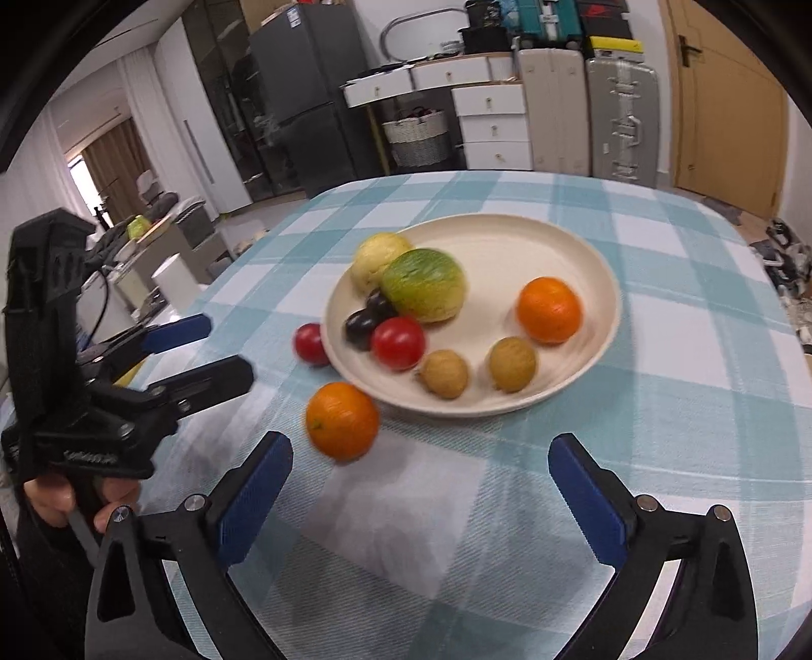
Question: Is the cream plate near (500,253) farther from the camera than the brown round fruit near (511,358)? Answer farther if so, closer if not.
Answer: farther

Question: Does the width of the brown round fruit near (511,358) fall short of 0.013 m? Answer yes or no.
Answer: No

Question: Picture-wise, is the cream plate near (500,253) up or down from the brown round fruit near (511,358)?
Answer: up

